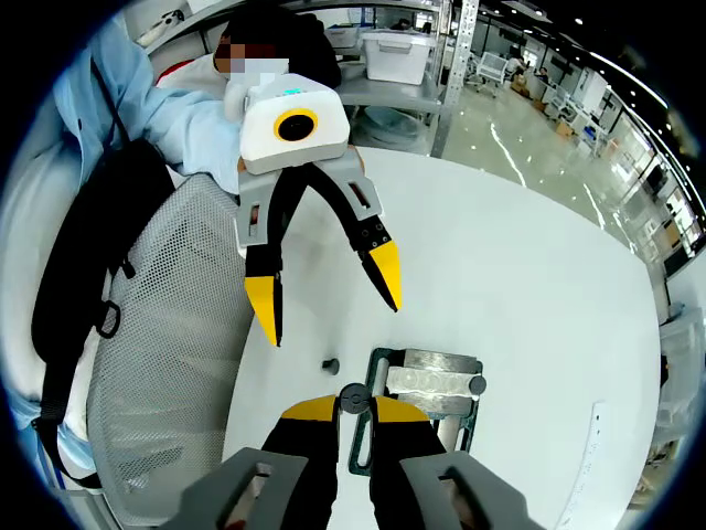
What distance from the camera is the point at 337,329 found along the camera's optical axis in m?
0.27

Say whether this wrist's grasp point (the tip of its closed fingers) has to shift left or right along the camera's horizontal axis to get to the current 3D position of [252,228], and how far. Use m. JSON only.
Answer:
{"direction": "left", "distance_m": 0.076}

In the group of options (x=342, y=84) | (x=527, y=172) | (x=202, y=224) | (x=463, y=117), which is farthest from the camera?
(x=463, y=117)

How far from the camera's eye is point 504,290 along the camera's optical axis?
28.3 centimetres

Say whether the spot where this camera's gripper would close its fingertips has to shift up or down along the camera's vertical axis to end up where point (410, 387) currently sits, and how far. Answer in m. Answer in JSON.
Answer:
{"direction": "down", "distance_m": 0.034}

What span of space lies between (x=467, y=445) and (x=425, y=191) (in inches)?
14.82

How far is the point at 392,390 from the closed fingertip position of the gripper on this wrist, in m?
0.09

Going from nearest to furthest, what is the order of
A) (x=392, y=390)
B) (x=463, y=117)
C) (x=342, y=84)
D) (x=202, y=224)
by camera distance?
(x=392, y=390)
(x=202, y=224)
(x=342, y=84)
(x=463, y=117)

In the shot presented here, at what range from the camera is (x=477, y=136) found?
1769 millimetres

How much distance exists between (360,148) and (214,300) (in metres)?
0.39

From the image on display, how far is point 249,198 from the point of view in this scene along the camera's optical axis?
14.8 centimetres

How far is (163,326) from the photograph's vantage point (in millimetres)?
210

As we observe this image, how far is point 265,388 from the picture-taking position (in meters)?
0.23

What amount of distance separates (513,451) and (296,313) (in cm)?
34.5

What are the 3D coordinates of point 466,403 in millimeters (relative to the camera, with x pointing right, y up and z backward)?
(108, -120, -188)

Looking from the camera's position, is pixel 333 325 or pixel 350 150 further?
pixel 333 325

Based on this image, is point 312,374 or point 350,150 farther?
point 312,374

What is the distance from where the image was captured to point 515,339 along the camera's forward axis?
0.834 feet

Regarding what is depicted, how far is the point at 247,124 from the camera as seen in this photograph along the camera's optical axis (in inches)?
3.97

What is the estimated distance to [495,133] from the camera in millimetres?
1839

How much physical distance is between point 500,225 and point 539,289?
126mm

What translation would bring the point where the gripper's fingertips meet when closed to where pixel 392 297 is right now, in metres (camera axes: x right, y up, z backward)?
(0.021, 0.050, -0.036)

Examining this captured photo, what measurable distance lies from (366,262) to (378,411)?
10.0 cm

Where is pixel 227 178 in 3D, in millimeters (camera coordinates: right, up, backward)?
(-144, 115, -213)

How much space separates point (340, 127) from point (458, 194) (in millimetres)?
302

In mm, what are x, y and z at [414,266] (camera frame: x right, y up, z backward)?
(76, 19, -300)

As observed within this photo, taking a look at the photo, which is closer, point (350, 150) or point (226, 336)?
point (350, 150)
